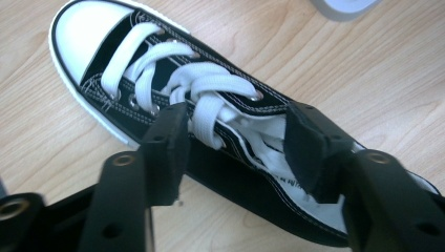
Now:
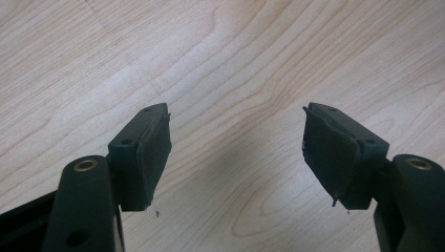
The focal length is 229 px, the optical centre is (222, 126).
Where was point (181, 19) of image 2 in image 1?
[206, 42]
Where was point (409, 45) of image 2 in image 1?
[405, 70]
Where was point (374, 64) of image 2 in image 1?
[372, 86]
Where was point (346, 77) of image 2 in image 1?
[347, 97]
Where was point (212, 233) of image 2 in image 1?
[227, 223]
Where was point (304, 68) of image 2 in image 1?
[310, 88]
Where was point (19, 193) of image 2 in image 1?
[73, 182]
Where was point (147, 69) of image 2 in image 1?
hidden
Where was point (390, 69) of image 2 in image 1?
[386, 91]
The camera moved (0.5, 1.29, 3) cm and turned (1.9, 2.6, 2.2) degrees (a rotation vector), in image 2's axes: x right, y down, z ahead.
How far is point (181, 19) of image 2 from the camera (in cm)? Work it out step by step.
Match in image 1: (206, 42)
Lens distortion: small
With the camera's turn undone = (206, 42) rotated by (-1.9, -2.6, -2.2) degrees = (193, 51)
Disparity in y = 51 - 19 = 32 px
Pixels from centre = 51 - 126 = -75 px
Depth = (focal length * move down - pixels from centre * move ahead) / disparity = (229 * 1.29 - (-75) * 3) / 32 = (295.41 - (-225)) / 32 = 520.41 / 32 = 16.3 cm
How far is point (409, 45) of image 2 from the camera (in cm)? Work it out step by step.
Match in image 1: (405, 70)
Lens distortion: small
With the camera's turn undone = (405, 70) rotated by (-1.9, -2.6, -2.2) degrees = (385, 73)
Disparity in y = 73 - 45 = 28 px
Pixels from centre = 73 - 126 = -53 px
Depth = (focal length * move down - pixels from centre * move ahead) / disparity = (229 * 1.29 - (-53) * 3) / 28 = (295.41 - (-159)) / 28 = 454.41 / 28 = 16.2 cm
